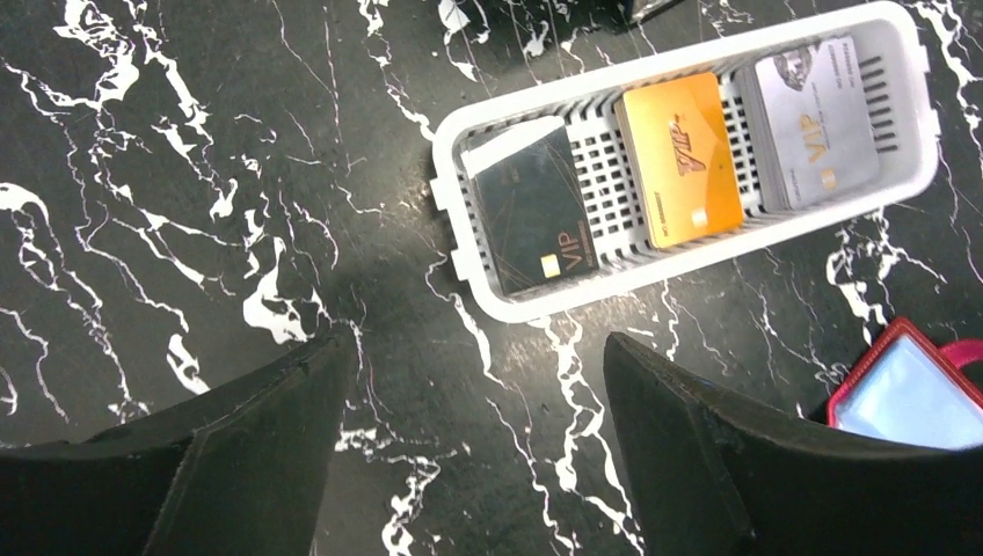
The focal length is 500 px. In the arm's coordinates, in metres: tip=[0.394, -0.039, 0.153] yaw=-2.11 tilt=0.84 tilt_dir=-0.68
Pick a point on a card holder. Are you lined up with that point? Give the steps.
Card holder: pixel (905, 400)
Where the gripper would land if it went straight down: (438, 301)
Error right in the picture ≈ 0.301 m
Error up in the picture ≈ -0.065 m
Picture right, in the arm's axes = (cos(yaw), sin(yaw)) = (cos(-2.11), sin(-2.11)) = (-0.513, -0.858)
Picture up, in the arm's axes = (-sin(yaw), cos(yaw)) = (0.858, -0.513)
Move = error right * picture right + error up * picture up = 0.301 * (-0.513, -0.858) + (-0.065) * (0.858, -0.513) = (-0.210, -0.225) m
Target = tip + move = (0.394, -0.039) + (-0.210, -0.225) = (0.184, -0.264) m
Length of the move = sqrt((-0.210)^2 + (-0.225)^2) = 0.308 m
Lined up (within 0.02 m)? 0.308 >= 0.02, so no
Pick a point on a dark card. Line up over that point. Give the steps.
Dark card: pixel (517, 162)
Where the gripper would land if it went straight down: (438, 301)
Error right in the picture ≈ 0.039 m
Error up in the picture ≈ 0.075 m
Picture right, in the arm's axes = (cos(yaw), sin(yaw)) = (cos(-2.11), sin(-2.11)) = (-0.513, -0.858)
Picture up, in the arm's axes = (-sin(yaw), cos(yaw)) = (0.858, -0.513)
Move = error right * picture right + error up * picture up = 0.039 * (-0.513, -0.858) + 0.075 * (0.858, -0.513) = (0.044, -0.072) m
Target = tip + move = (0.394, -0.039) + (0.044, -0.072) = (0.438, -0.111) m
Length of the move = sqrt(0.044^2 + (-0.072)^2) = 0.084 m
Lined up before moving (within 0.02 m)? 0.084 >= 0.02, so no
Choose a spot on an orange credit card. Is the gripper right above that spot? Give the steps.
Orange credit card: pixel (670, 112)
Where the gripper would land if it went straight down: (438, 301)
Error right in the picture ≈ 0.122 m
Error up in the picture ≈ 0.104 m
Picture right, in the arm's axes = (cos(yaw), sin(yaw)) = (cos(-2.11), sin(-2.11)) = (-0.513, -0.858)
Picture up, in the arm's axes = (-sin(yaw), cos(yaw)) = (0.858, -0.513)
Move = error right * picture right + error up * picture up = 0.122 * (-0.513, -0.858) + 0.104 * (0.858, -0.513) = (0.027, -0.158) m
Target = tip + move = (0.394, -0.039) + (0.027, -0.158) = (0.421, -0.197) m
Length of the move = sqrt(0.027^2 + (-0.158)^2) = 0.160 m
Lined up (within 0.02 m)? 0.160 >= 0.02, so no
